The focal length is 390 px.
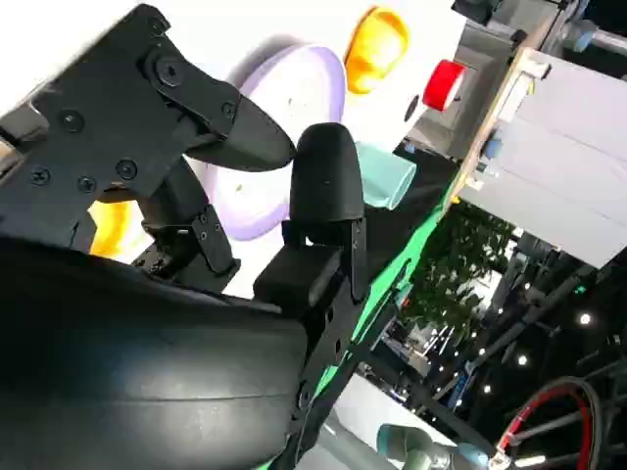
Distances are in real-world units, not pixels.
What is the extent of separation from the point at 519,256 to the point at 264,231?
14.207 ft

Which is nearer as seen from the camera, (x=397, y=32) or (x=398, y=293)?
(x=397, y=32)

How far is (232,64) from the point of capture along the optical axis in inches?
10.73

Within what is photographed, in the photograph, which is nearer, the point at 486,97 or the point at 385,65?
the point at 385,65

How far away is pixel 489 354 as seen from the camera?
4409mm

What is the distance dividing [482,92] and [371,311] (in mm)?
1372

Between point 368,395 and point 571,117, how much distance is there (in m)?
1.754

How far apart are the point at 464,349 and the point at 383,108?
4567 millimetres

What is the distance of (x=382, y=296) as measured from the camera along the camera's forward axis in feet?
3.747

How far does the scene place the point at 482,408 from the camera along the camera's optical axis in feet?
14.745

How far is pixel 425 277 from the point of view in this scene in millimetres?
4068

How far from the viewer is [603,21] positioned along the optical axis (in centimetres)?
200.3

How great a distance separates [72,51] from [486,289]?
431.3cm

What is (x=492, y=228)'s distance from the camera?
358.3 centimetres

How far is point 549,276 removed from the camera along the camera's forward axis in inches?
157.73

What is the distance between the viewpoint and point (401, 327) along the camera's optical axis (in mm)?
4327

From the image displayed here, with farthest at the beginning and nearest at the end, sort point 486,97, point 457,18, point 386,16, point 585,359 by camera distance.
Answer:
point 585,359
point 486,97
point 457,18
point 386,16

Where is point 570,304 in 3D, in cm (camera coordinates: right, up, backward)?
(268.1, -68.2, -397.4)

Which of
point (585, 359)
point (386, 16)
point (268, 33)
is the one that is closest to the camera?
point (268, 33)

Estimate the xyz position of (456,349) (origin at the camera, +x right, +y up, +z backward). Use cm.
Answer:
(170.6, -132.8, -459.8)

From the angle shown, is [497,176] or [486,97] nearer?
[486,97]

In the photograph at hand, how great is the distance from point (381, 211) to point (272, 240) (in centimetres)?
63.5

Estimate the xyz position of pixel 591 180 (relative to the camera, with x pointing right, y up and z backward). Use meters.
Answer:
(1.440, 0.304, -1.975)
